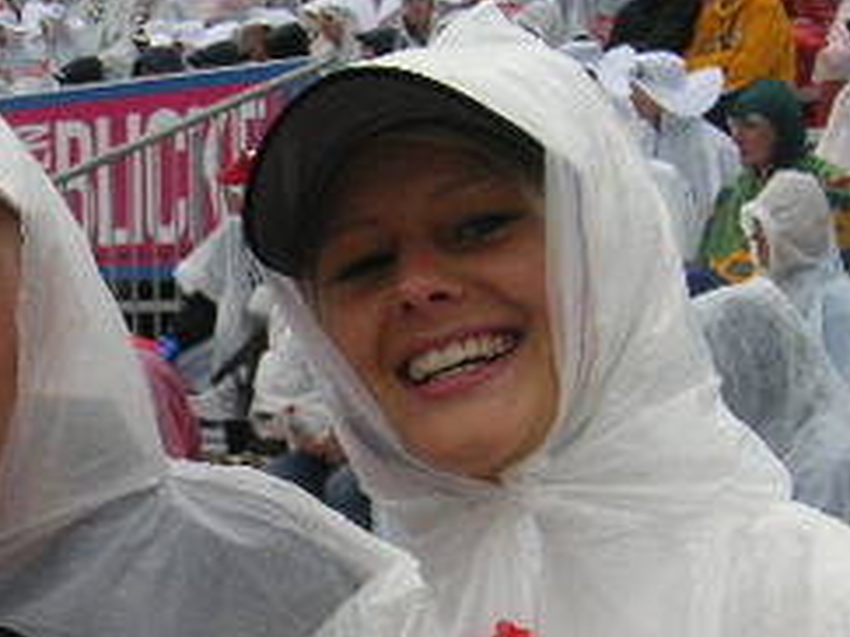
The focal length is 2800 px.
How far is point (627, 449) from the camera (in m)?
1.946
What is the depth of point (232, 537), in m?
2.112
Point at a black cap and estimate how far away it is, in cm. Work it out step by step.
Position in the image: (337, 141)
Opposite edges: (243, 211), (452, 89)
Size in pixels = √((452 - 243)² + (211 - 89)²) = 242 px
Real size ≈ 17.2 cm
Depth = focal length × real size / size in pixels = 2800 × 17.2 / 242 = 199.0 cm
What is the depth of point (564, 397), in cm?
195.2
